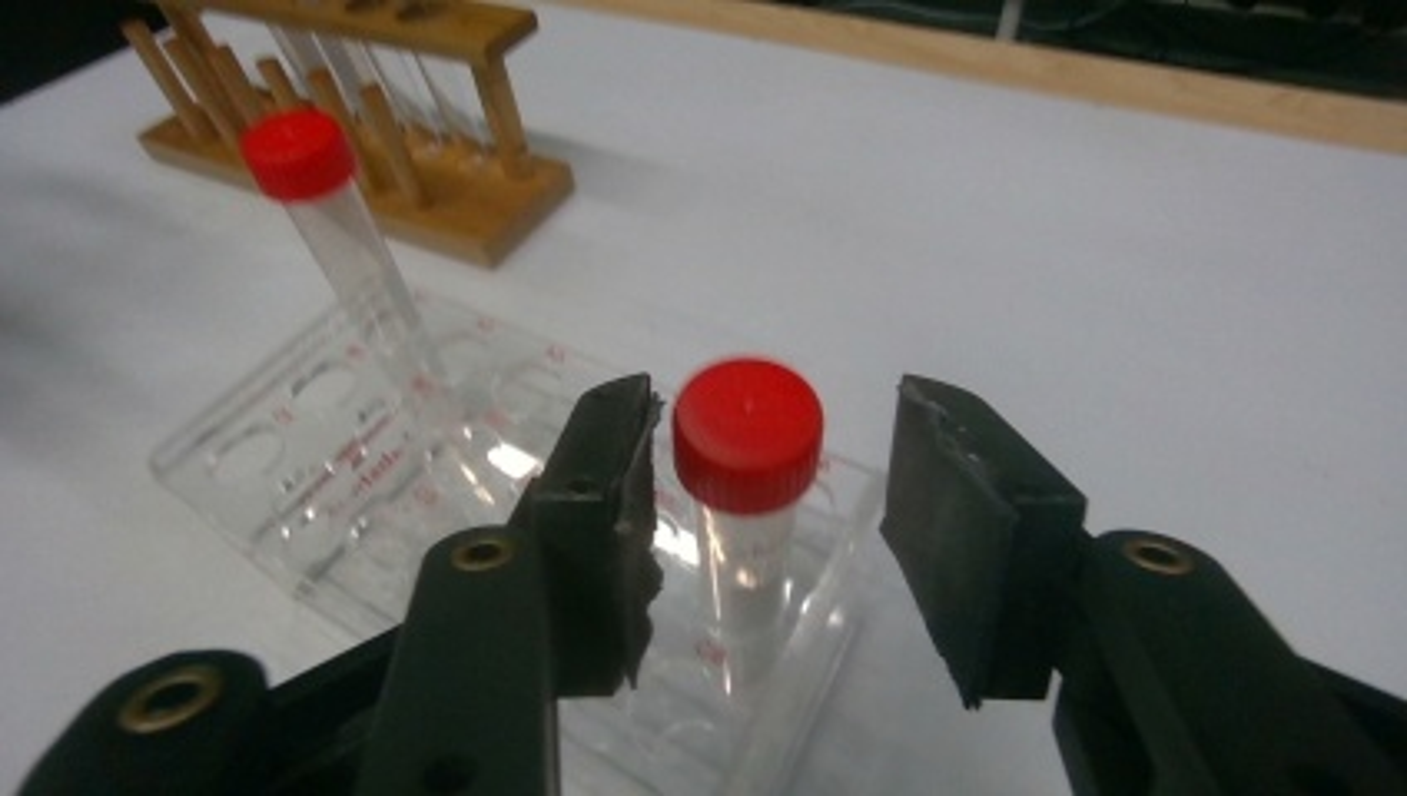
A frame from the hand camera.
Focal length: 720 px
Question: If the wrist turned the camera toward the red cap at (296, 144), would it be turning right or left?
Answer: left

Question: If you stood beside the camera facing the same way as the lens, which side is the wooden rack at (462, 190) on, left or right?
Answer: left

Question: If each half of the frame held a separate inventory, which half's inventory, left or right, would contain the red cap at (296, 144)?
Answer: left

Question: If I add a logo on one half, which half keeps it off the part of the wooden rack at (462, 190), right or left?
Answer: right

